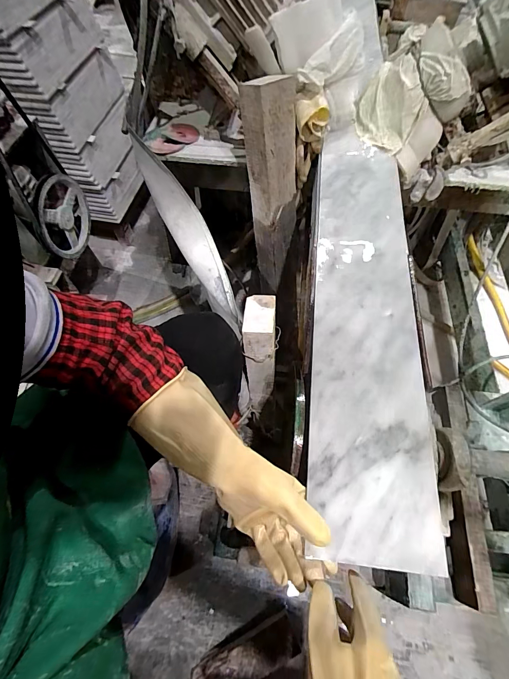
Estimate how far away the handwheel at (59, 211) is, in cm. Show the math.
Endpoints: (55, 173), (73, 260)
True size ~ 22.8 cm
Apparent size = sqrt((73 - 55)**2 + (260 - 173)**2) = 89 px
Focal length ~ 330 px
Distance = focal length * true size / apparent size = 330 * 22.8 / 89 = 84.5 cm
